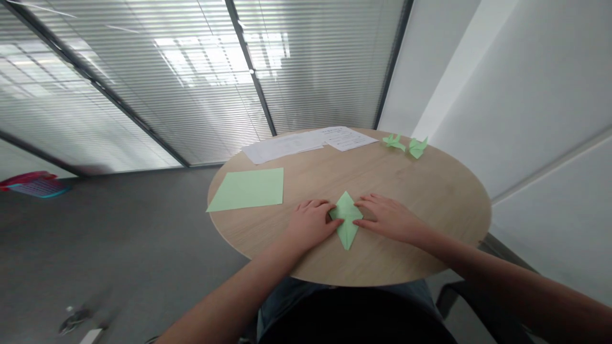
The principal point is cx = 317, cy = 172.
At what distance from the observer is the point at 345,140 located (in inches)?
28.11

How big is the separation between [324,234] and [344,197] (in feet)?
0.472

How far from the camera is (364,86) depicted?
1380mm

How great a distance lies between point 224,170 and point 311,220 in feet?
1.371

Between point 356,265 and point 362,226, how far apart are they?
0.090 m

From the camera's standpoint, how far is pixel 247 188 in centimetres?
46.2

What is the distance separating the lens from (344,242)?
311 mm

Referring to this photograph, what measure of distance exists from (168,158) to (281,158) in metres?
1.870

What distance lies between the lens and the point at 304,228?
0.292m

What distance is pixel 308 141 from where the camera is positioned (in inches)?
28.13

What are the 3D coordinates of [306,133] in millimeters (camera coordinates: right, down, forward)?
(-56, -268, 794)

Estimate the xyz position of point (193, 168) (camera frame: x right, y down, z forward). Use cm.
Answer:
(-162.0, -6.5, 200.4)

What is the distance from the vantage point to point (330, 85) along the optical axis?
4.713 feet

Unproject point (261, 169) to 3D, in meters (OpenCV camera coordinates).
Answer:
(-0.199, -0.017, 0.549)

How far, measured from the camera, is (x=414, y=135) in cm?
113.3

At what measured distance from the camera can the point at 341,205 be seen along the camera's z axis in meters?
0.391

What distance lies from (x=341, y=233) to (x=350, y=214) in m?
0.062

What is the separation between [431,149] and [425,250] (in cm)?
55.5
